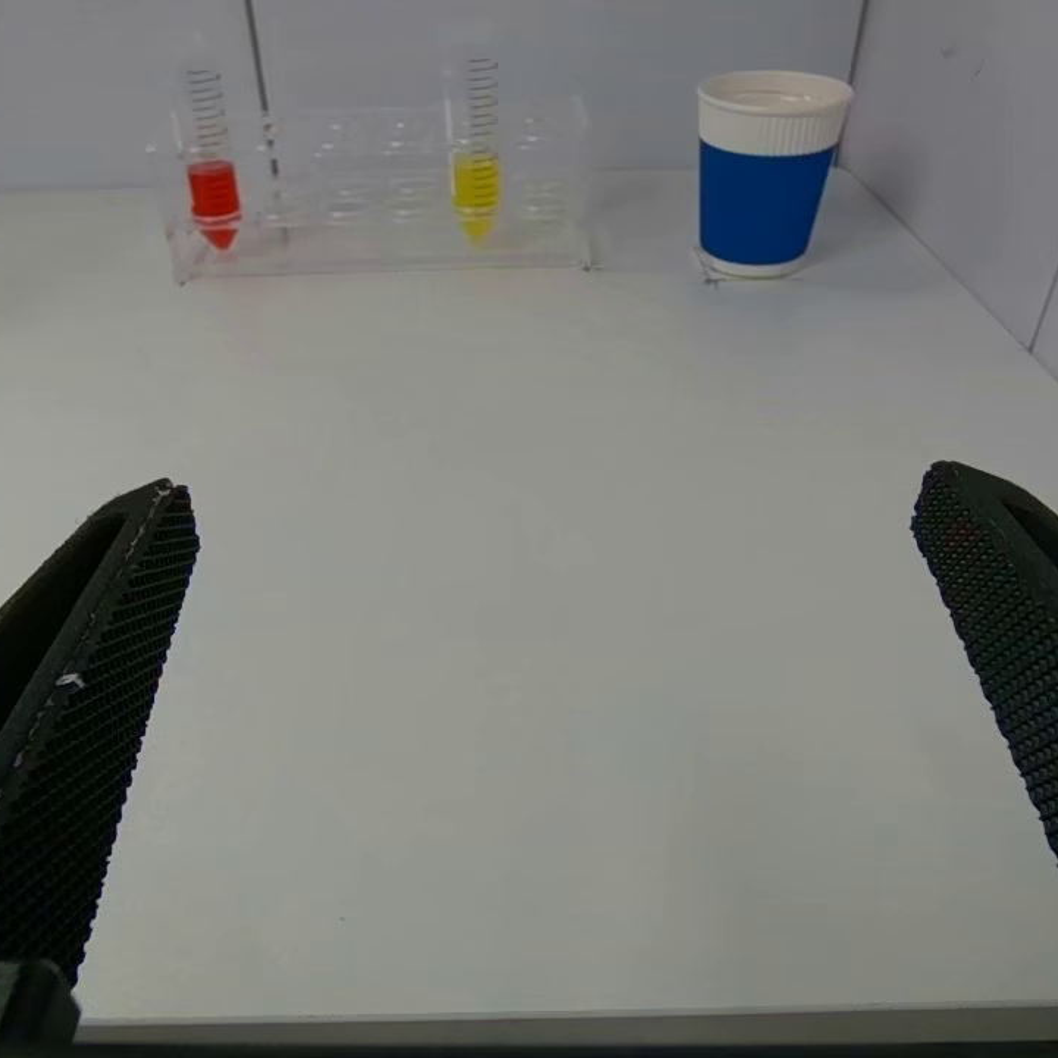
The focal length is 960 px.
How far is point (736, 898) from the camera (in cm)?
23.4
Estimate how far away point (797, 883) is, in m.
0.24
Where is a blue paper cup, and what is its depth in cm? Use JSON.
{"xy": [772, 112], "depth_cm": 46.0}
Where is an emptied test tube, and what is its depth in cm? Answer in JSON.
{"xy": [203, 141], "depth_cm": 50.9}
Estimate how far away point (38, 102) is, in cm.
65.0
